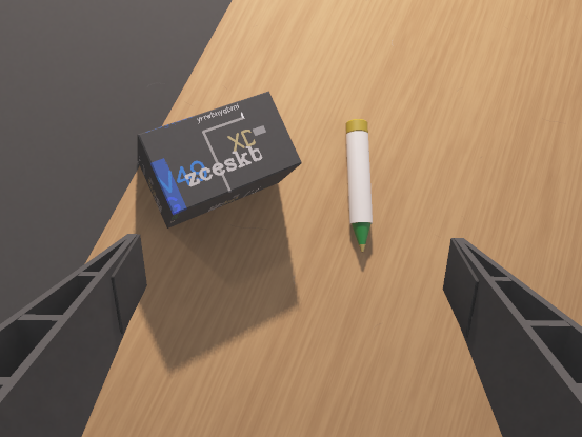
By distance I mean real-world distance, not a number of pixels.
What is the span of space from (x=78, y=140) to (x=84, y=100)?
0.026 meters

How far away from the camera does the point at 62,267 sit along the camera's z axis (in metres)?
0.285

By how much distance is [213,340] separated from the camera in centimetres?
30.3

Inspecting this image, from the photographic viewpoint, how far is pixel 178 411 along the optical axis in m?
0.291

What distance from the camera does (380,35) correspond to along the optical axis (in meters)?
0.377

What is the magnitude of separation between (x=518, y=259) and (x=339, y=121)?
0.176 meters

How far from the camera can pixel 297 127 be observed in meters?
0.343

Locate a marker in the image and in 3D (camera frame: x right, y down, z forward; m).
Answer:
[359,179], at (0.047, -0.027, 0.334)

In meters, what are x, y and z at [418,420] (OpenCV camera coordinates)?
(0.086, 0.136, 0.334)

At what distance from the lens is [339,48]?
36.4cm

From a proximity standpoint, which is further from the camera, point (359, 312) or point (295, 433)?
point (359, 312)

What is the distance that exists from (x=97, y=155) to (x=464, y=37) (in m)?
0.302

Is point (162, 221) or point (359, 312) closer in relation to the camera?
point (162, 221)

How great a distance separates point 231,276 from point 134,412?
9.4cm

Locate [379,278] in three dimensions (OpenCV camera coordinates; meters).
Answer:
(0.062, 0.042, 0.343)

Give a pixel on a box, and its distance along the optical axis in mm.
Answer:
[216, 157], 269 mm

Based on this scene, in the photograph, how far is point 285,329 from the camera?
1.042ft

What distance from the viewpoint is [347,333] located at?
12.97 inches
